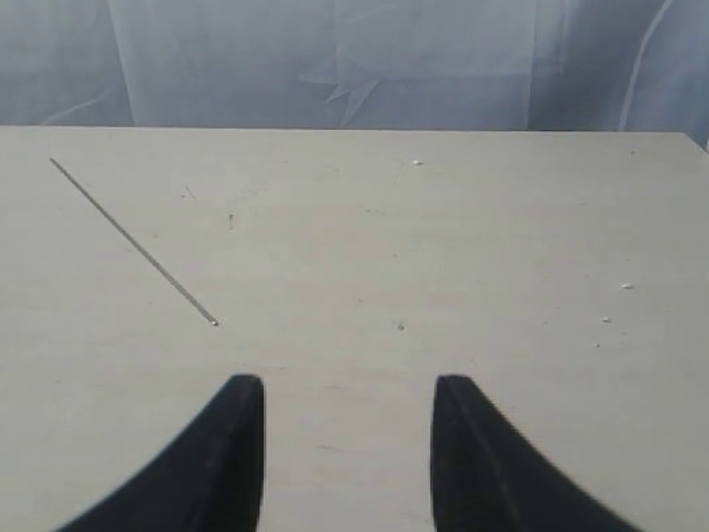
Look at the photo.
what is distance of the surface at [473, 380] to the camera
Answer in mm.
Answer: 383 millimeters.
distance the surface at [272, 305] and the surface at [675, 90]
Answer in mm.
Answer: 561 millimeters.
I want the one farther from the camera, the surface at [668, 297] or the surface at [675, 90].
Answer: The surface at [675, 90].
